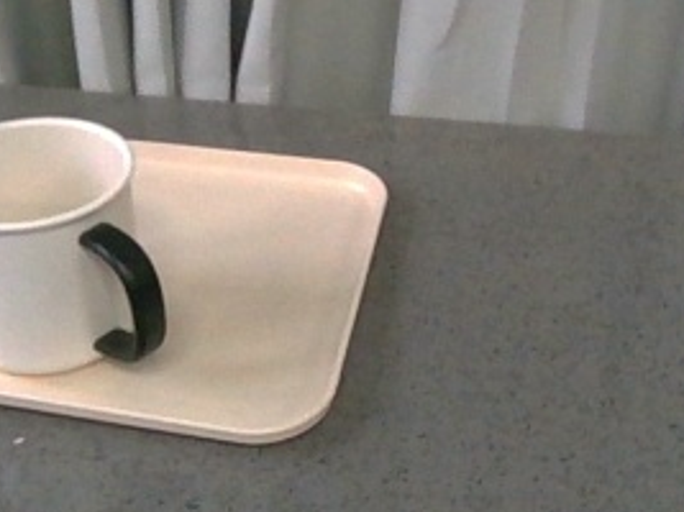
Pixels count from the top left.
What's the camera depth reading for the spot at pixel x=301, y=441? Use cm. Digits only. 43.6
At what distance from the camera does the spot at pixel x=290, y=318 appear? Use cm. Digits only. 50.2
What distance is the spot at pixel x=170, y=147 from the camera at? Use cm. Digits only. 62.0
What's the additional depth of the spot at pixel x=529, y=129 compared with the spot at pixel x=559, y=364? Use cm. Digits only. 19.8
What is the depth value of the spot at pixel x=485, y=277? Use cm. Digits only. 53.5
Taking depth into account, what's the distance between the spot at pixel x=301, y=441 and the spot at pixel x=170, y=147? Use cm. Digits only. 25.1
